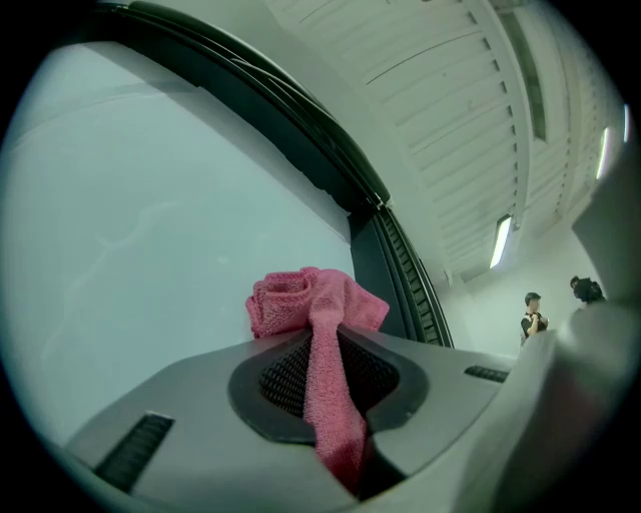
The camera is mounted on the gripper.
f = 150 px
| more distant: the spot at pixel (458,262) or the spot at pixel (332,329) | The spot at pixel (458,262). |
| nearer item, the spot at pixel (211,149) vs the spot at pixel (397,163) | The spot at pixel (211,149). |
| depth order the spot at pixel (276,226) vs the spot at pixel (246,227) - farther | The spot at pixel (276,226). |
